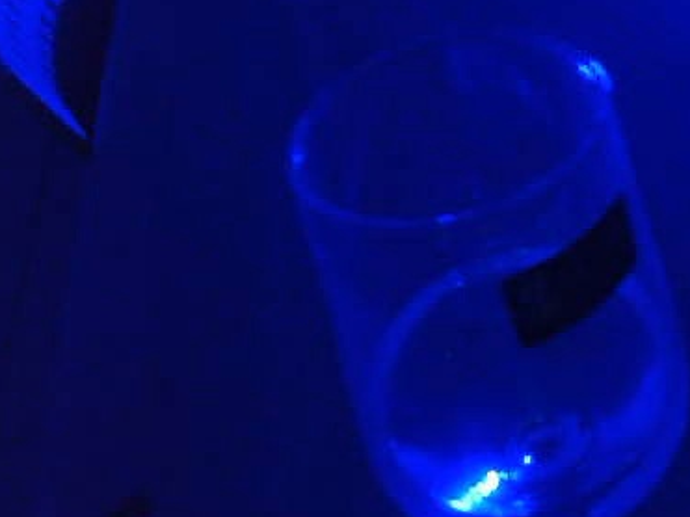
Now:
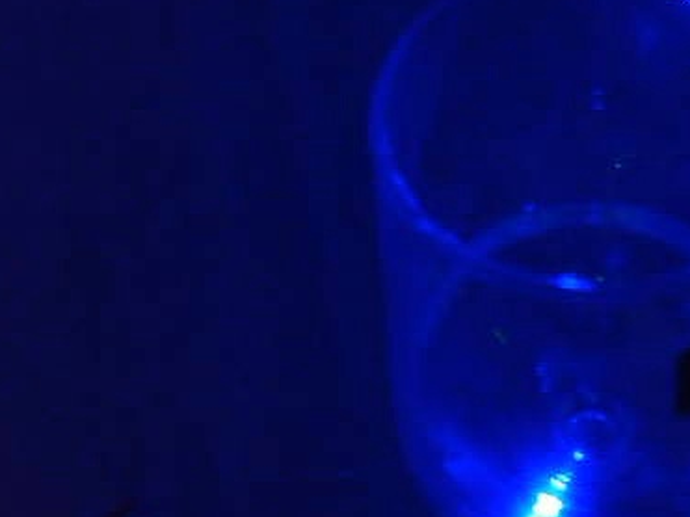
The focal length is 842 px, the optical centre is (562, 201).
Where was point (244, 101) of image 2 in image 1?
[306, 243]
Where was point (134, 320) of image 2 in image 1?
[204, 437]
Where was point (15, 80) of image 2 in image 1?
[119, 244]
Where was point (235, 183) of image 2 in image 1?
[295, 312]
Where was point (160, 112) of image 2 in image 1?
[236, 259]
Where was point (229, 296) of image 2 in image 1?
[285, 410]
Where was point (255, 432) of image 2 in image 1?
out of view
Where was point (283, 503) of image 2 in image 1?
out of view
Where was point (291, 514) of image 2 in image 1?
out of view
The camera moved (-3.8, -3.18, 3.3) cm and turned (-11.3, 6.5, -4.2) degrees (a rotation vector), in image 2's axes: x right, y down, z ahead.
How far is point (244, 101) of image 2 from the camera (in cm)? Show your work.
Same point in image 1: (306, 243)
Lens distortion: small
Corrected for the turn = (306, 243) rotated by (11.3, -6.5, 4.2) degrees = (197, 50)
Shift in y = 50 - 101 = -51 px
Pixels from centre = 50 - 201 = -151 px
Depth = (focal length * move down - pixels from centre * move ahead) / shift = (842 * (-3.18) - (-151) * 3.3) / (-51) = (-2677.56 - (-498.3)) / (-51) = -2179.26 / (-51) = 42.7 cm
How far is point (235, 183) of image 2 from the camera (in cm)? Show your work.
Same point in image 1: (295, 312)
Lens distortion: small
Corrected for the turn = (295, 312) rotated by (11.3, -6.5, 4.2) degrees = (185, 122)
Shift in y = 122 - 183 = -61 px
Pixels from centre = 122 - 201 = -79 px
Depth = (focal length * move down - pixels from centre * move ahead) / shift = (842 * (-3.18) - (-79) * 3.3) / (-61) = (-2677.56 - (-260.7)) / (-61) = -2416.86 / (-61) = 39.6 cm
